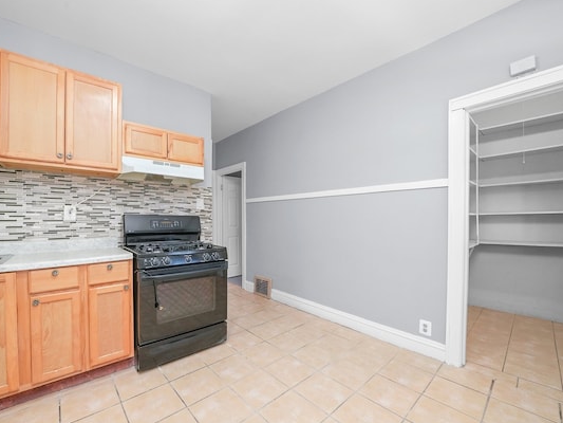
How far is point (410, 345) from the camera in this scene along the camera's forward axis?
236 centimetres

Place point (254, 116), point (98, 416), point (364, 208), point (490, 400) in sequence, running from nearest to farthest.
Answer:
point (98, 416), point (490, 400), point (364, 208), point (254, 116)

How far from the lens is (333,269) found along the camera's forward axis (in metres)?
2.96

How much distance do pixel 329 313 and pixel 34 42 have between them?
145 inches

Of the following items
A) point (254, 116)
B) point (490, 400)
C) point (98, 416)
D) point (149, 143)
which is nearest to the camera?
point (98, 416)

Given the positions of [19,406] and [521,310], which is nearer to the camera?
[19,406]

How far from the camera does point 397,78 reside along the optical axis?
2466mm

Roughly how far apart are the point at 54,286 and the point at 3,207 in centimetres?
85

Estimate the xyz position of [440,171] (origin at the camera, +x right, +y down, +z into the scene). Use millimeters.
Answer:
(1295, -328, 2210)

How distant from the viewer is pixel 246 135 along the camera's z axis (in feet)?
13.6

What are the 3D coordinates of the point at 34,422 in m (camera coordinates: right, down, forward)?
(-1.41, 1.20, 1.37)

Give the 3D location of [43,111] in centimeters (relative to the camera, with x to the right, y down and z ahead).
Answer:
(-170, -71, 170)

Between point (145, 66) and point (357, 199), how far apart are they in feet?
8.24

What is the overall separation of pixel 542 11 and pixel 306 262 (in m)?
2.78

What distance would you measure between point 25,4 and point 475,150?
4128 mm

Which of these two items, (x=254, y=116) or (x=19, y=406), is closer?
(x=19, y=406)

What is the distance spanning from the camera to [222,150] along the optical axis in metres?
4.69

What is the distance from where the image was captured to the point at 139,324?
6.10 feet

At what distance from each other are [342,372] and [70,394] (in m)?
1.89

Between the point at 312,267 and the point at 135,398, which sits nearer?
the point at 135,398

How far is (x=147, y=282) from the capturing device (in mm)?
1870

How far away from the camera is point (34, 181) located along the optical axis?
1923 millimetres

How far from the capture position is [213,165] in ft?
15.9
